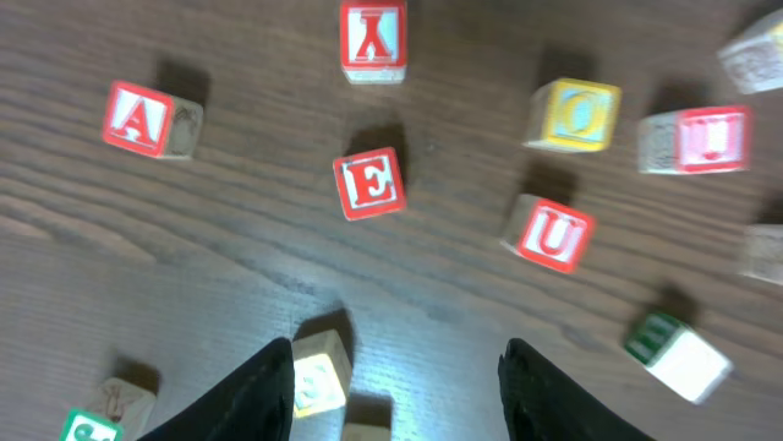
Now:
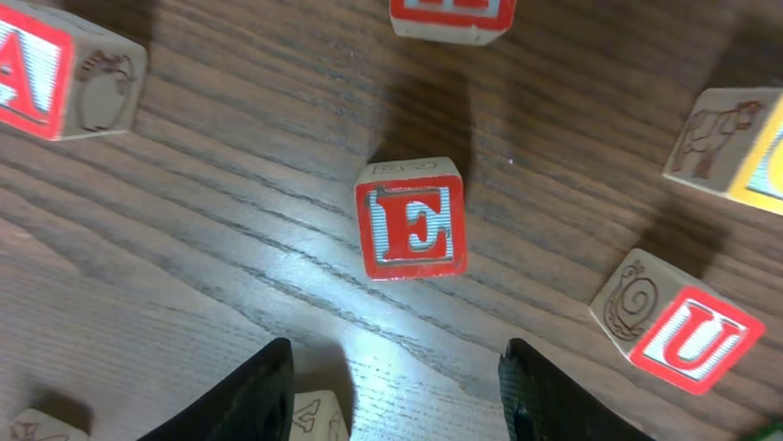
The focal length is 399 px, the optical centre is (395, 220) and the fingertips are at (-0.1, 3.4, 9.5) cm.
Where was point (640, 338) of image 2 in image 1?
[521, 238]
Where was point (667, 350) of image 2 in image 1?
[540, 244]
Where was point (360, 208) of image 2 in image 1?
[338, 176]
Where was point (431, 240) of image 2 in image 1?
[381, 189]
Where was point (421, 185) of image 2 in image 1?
[371, 156]
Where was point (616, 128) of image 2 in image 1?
[489, 120]
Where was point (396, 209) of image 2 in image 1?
[359, 172]
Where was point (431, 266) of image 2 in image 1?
[384, 205]
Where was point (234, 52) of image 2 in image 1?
[256, 103]
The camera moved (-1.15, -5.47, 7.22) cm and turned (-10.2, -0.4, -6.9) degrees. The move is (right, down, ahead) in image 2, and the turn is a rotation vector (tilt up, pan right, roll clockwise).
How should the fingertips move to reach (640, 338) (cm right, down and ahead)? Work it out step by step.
Same point in image 1: (521, 238)
Lens distortion: small
With the camera's turn undone = (521, 238) rotated by (10.2, 0.4, 6.9) degrees = (526, 182)
Parallax in y = 182 - 338 = -156 px
Pixels from centre = 182 - 220 = -38 px
Depth = (focal length * move down - pixels from centre * move ahead) / parallax = (399 * (-5.47) - (-38) * 7.22) / (-156) = (-2182.53 - (-274.36)) / (-156) = -1908.17 / (-156) = 12.2 cm
Right of the camera = (x - centre x) * depth / focal length = (640 - 395) * 12.2 / 399 = 7.5 cm
Down from the camera = (y - centre y) * depth / focal length = (338 - 220) * 12.2 / 399 = 3.6 cm
From the fingertips = (right, down, depth) - fingertips = (7.5, 3.6, 12.2) - (-0.1, 3.4, 9.5) = (7.6, 0.2, 2.7) cm
Between the fingers? no
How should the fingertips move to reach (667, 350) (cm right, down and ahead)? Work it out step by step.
Same point in image 1: (540, 244)
Lens distortion: small
With the camera's turn undone = (540, 244) rotated by (10.2, 0.4, 6.9) degrees = (544, 190)
Parallax in y = 190 - 350 = -160 px
Pixels from centre = 190 - 220 = -30 px
Depth = (focal length * move down - pixels from centre * move ahead) / parallax = (399 * (-5.47) - (-30) * 7.22) / (-160) = (-2182.53 - (-216.6)) / (-160) = -1965.93 / (-160) = 12.3 cm
Right of the camera = (x - centre x) * depth / focal length = (667 - 395) * 12.3 / 399 = 8.4 cm
Down from the camera = (y - centre y) * depth / focal length = (350 - 220) * 12.3 / 399 = 4.0 cm
From the fingertips = (right, down, depth) - fingertips = (8.4, 4.0, 12.3) - (-0.1, 3.4, 9.5) = (8.5, 0.6, 2.8) cm
Between the fingers? no
